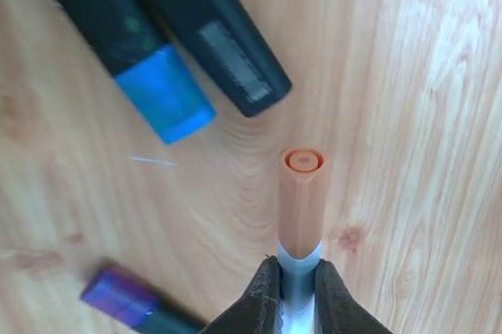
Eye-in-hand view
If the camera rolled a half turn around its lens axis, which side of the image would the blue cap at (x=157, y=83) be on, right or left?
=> Right.
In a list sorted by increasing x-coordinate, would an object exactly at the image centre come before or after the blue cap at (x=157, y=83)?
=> After.
